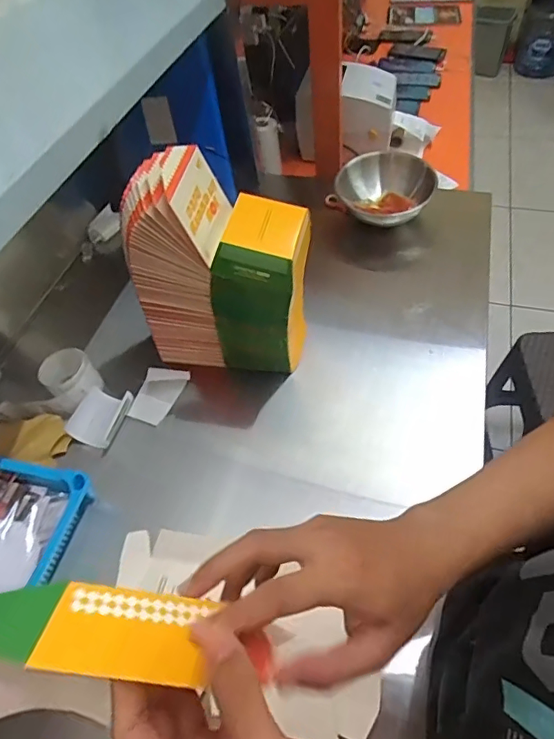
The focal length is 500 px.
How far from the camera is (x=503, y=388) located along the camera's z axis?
1.381 metres

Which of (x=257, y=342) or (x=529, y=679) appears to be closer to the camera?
(x=529, y=679)

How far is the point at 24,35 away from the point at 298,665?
94.4 centimetres

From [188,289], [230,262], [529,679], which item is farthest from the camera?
[188,289]

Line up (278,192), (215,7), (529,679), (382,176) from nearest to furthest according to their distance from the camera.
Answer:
1. (529,679)
2. (215,7)
3. (382,176)
4. (278,192)

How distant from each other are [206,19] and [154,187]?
1.497ft

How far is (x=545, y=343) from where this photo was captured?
3.678ft

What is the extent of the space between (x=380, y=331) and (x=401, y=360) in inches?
2.45

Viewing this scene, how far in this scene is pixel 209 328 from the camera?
73.2cm

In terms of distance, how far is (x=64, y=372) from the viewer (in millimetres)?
788

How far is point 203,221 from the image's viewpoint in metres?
0.601

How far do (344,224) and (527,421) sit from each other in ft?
2.003

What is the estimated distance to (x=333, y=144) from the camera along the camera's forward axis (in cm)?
102.0

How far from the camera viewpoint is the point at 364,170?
37.00 inches

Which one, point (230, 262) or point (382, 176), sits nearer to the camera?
point (230, 262)

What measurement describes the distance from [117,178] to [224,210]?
475 mm

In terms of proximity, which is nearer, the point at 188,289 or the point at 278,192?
the point at 188,289

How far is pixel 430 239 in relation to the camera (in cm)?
109.5

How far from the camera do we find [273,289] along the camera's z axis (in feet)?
2.007

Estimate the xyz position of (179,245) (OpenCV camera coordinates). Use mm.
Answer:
(-117, -152, 592)

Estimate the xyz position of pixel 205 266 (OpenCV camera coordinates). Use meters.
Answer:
(-0.089, -0.131, 0.617)

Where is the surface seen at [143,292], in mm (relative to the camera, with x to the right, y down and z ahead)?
(-183, -110, 690)

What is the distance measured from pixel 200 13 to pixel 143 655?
89.5 cm
